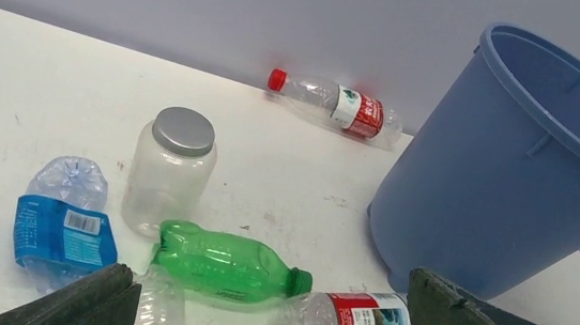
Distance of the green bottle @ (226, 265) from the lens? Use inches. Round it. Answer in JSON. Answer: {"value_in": 17}
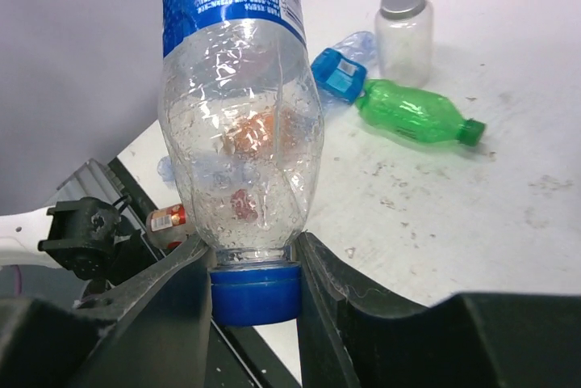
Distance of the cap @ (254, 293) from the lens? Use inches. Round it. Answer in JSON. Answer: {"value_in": 4}
